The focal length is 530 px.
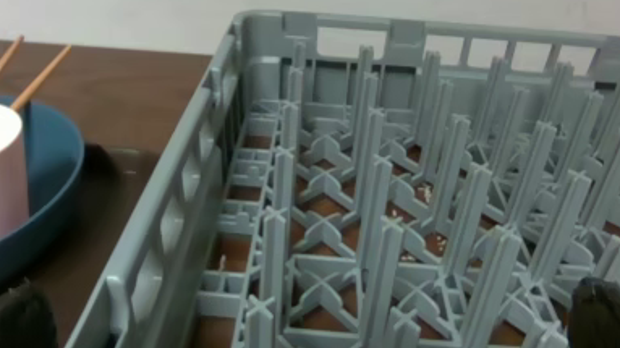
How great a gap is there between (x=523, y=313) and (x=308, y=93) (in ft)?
0.867

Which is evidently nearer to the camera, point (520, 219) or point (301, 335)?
point (301, 335)

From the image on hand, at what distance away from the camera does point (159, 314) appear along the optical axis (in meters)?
0.234

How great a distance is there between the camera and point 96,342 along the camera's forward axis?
0.180 m

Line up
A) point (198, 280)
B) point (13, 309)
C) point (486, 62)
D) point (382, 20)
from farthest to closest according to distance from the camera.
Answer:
point (486, 62)
point (382, 20)
point (198, 280)
point (13, 309)

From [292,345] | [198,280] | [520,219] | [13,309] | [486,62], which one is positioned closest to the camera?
[13,309]

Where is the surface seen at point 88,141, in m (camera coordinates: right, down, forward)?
(-0.189, -0.028, 0.441)

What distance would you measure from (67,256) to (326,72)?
0.263 metres

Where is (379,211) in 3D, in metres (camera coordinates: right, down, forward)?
(0.038, 0.020, 0.291)

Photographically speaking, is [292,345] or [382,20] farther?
[382,20]

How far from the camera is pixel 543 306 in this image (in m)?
0.308

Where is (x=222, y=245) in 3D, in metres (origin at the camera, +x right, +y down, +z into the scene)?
(-0.057, 0.046, 0.347)

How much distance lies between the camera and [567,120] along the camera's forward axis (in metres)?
0.458

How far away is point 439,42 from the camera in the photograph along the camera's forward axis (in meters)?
0.504

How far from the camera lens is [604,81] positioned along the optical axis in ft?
1.513

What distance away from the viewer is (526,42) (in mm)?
453

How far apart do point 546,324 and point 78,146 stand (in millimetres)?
309

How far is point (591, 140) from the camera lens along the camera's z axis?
470 millimetres

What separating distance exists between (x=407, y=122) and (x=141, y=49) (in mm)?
330

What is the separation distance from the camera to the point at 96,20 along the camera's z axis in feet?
1.926

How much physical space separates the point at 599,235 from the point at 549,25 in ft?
0.992

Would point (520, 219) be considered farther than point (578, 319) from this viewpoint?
Yes

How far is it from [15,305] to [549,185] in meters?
0.393
